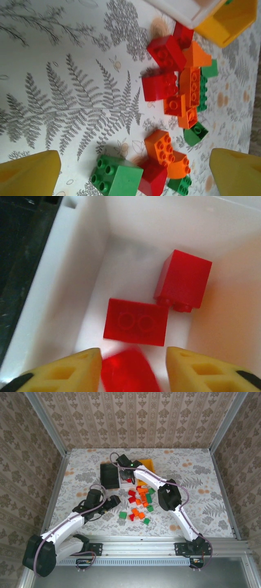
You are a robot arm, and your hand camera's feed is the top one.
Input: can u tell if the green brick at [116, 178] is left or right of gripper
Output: Left.
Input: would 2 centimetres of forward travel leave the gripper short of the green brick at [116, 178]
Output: Yes.
